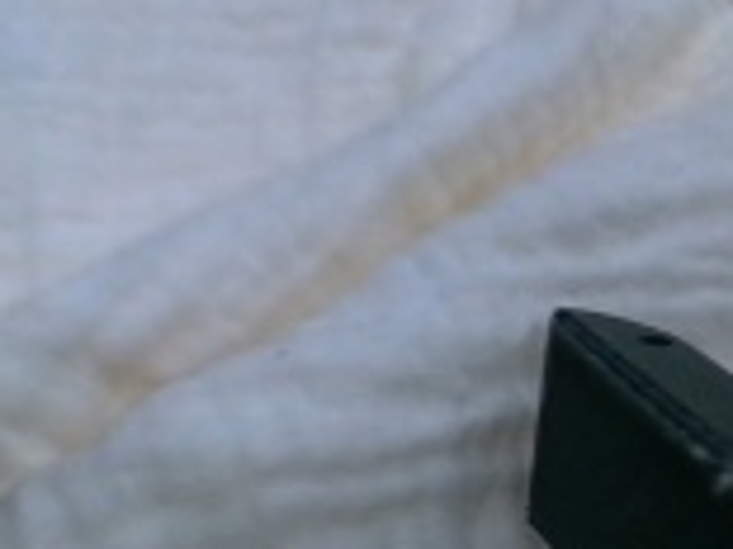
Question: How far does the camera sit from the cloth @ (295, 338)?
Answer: The camera is 12.5cm from the cloth @ (295, 338).

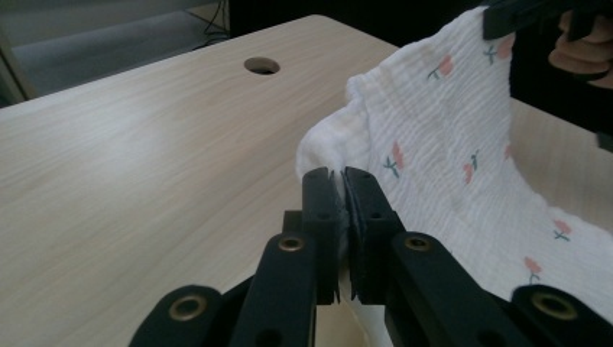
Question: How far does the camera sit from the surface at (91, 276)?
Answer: The camera is 20.2cm from the surface at (91, 276).

